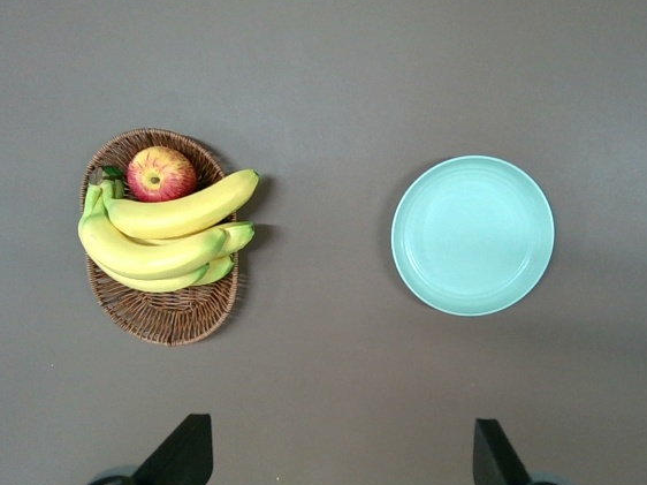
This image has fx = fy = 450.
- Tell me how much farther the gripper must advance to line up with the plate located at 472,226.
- 0.411 metres
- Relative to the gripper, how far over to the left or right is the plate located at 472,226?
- 0.137 metres right
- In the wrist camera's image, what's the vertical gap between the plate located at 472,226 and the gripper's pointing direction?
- 0.088 metres up
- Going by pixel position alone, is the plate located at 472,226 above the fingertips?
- yes
